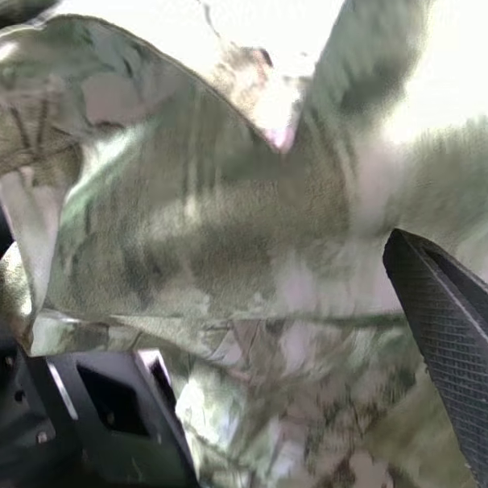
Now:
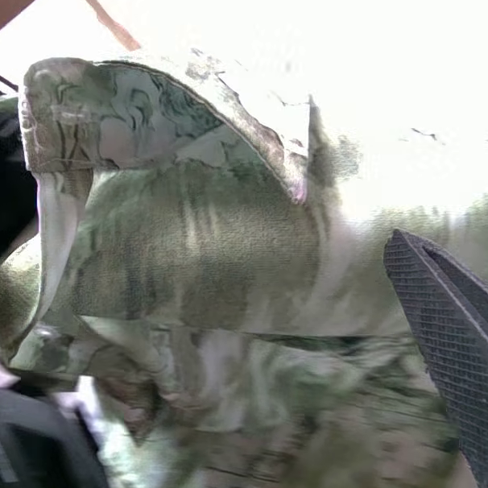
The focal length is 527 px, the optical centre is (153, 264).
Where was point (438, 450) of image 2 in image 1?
out of view
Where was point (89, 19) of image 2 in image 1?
out of view
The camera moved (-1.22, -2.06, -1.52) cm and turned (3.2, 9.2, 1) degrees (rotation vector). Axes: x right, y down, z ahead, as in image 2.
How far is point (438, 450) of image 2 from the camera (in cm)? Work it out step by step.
Match in image 1: out of view, so can't triangulate
Depth by eye ≈ 42.1 cm
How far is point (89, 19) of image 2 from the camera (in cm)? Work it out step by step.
Match in image 1: out of view, so can't triangulate
Depth by eye ≈ 72.0 cm
